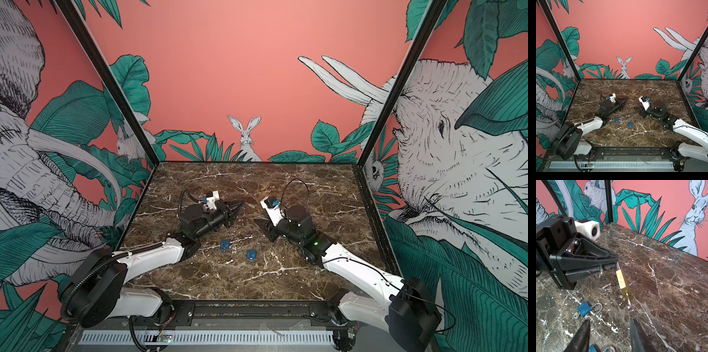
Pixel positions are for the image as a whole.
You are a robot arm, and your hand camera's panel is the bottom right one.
<question>can u tell if the brass padlock seen at (622, 282) is left or right of gripper
[1] left
[2] right</question>
<answer>[2] right</answer>
<question>How far ahead of the fingertips, in the direction they point, is the brass padlock seen at (622, 282)?
[1] 3.3 cm
[2] 2.0 cm</question>
<answer>[1] 3.3 cm</answer>
